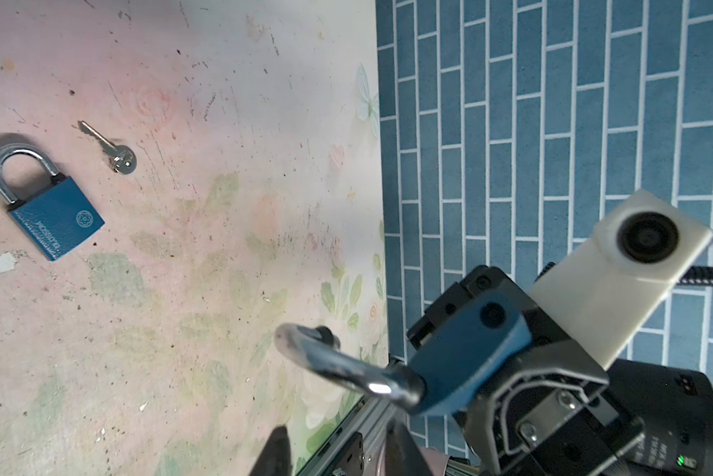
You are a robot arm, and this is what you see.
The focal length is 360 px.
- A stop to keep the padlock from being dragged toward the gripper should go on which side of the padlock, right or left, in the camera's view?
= right
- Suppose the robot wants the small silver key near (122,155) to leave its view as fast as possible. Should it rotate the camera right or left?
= right
